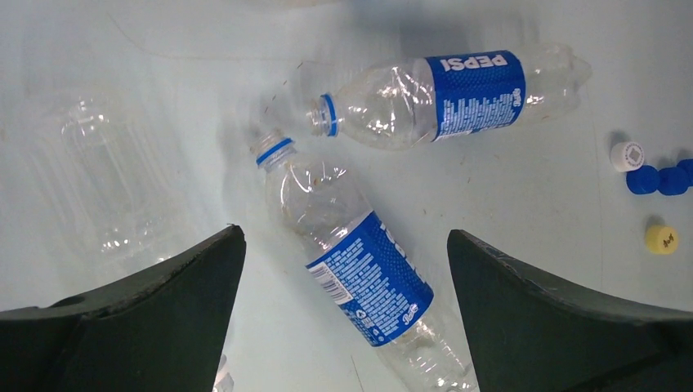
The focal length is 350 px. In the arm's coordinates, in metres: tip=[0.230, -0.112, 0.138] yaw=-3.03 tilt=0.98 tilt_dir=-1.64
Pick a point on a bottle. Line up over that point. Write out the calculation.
Bottle: at (417, 101)
Spot straight below the gripper: (309, 232)
Offset right in the image ~ 0.076 m
Offset up in the image ~ 0.093 m
Image right, in the arm's axes = (cos(yaw), sin(yaw)) = (cos(-3.03), sin(-3.03)) = (-0.994, -0.111)
Image up, in the arm's axes = (-sin(yaw), cos(yaw)) = (0.111, -0.994)
Move = offset right * image right + offset up * image up = 0.076 * (-0.994, -0.111) + 0.093 * (0.111, -0.994) = (-0.065, -0.101) m
Target = tip + move = (0.230, -0.112) + (-0.065, -0.101) = (0.165, -0.213) m
Distance to move = sqrt((-0.065)**2 + (-0.101)**2) = 0.120 m
Lined up to begin with (within 0.02 m)? 0.120 >= 0.02, so no
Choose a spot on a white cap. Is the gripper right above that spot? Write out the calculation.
White cap: at (627, 151)
Spot straight below the gripper: (309, 232)
Offset right in the image ~ 0.320 m
Offset up in the image ~ 0.076 m
Image right, in the arm's axes = (cos(yaw), sin(yaw)) = (cos(-3.03), sin(-3.03)) = (-0.994, -0.111)
Image up, in the arm's axes = (-sin(yaw), cos(yaw)) = (0.111, -0.994)
Move = offset right * image right + offset up * image up = 0.320 * (-0.994, -0.111) + 0.076 * (0.111, -0.994) = (-0.310, -0.111) m
Target = tip + move = (0.230, -0.112) + (-0.310, -0.111) = (-0.080, -0.223) m
Distance to move = sqrt((-0.310)**2 + (-0.111)**2) = 0.329 m
Lined up (within 0.02 m)? 0.329 >= 0.02, so no
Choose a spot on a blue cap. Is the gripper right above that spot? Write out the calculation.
Blue cap: at (641, 179)
Spot straight below the gripper: (309, 232)
Offset right in the image ~ 0.341 m
Offset up in the image ~ 0.048 m
Image right, in the arm's axes = (cos(yaw), sin(yaw)) = (cos(-3.03), sin(-3.03)) = (-0.994, -0.111)
Image up, in the arm's axes = (-sin(yaw), cos(yaw)) = (0.111, -0.994)
Move = offset right * image right + offset up * image up = 0.341 * (-0.994, -0.111) + 0.048 * (0.111, -0.994) = (-0.334, -0.086) m
Target = tip + move = (0.230, -0.112) + (-0.334, -0.086) = (-0.104, -0.198) m
Distance to move = sqrt((-0.334)**2 + (-0.086)**2) = 0.345 m
Lined up (within 0.02 m)? 0.345 >= 0.02, so no
